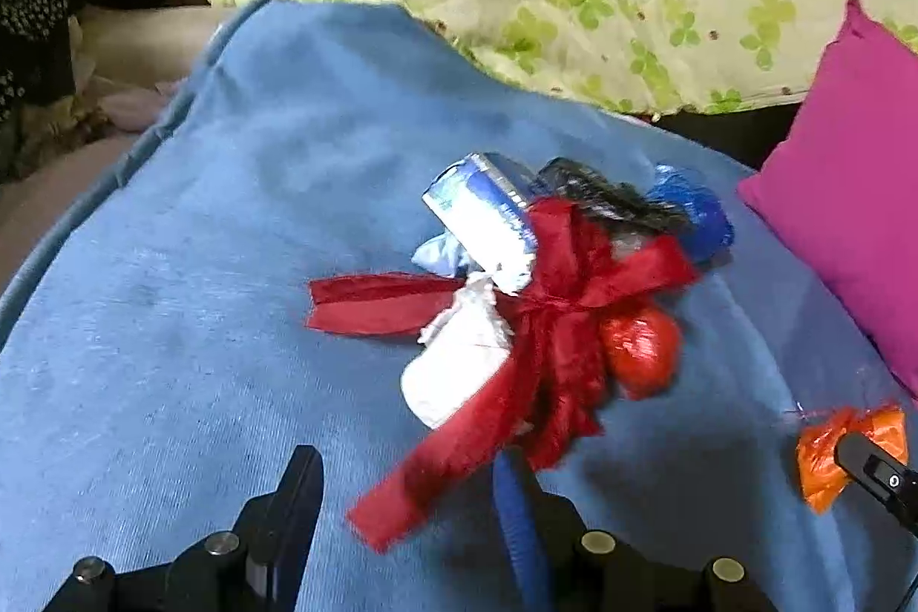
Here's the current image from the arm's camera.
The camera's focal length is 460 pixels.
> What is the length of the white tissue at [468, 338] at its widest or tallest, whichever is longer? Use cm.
5.4 cm.
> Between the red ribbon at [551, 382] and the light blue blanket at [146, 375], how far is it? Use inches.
7.5 in.
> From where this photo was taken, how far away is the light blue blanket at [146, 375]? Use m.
0.195 m.
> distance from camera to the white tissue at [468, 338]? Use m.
0.181 m.
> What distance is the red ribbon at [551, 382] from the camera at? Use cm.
19.3 cm.
